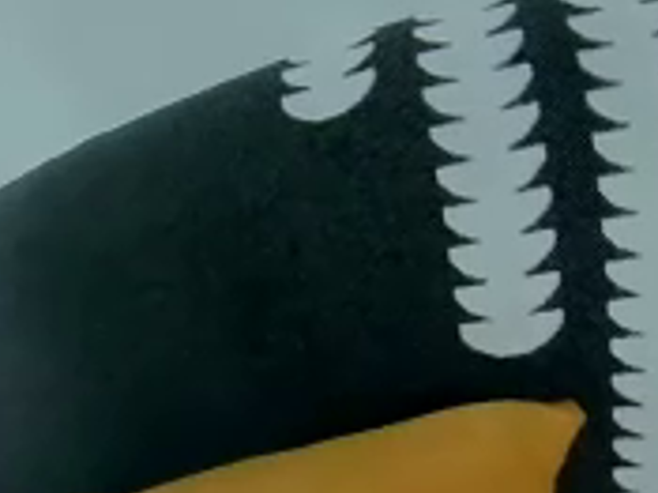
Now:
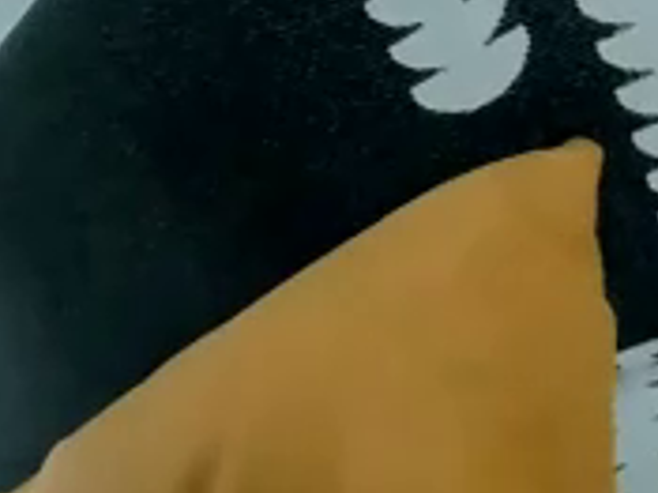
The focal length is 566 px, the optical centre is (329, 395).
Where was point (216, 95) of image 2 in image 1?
[302, 267]
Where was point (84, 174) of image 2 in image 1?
[159, 277]
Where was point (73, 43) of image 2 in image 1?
[194, 167]
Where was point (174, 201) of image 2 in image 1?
[232, 332]
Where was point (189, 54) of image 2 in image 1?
[293, 225]
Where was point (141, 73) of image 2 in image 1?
[245, 221]
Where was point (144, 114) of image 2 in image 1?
[235, 254]
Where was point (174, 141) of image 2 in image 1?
[252, 286]
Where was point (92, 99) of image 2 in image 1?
[193, 221]
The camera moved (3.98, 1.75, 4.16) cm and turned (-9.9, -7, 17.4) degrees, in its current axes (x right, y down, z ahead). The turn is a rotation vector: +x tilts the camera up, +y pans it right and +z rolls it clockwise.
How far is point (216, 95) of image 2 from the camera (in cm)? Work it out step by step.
Same point in image 1: (302, 267)
Lens distortion: too large to triangulate
Depth ≈ 21.3 cm
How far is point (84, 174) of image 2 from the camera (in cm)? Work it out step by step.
Same point in image 1: (159, 277)
Lens distortion: too large to triangulate
Depth ≈ 25.3 cm
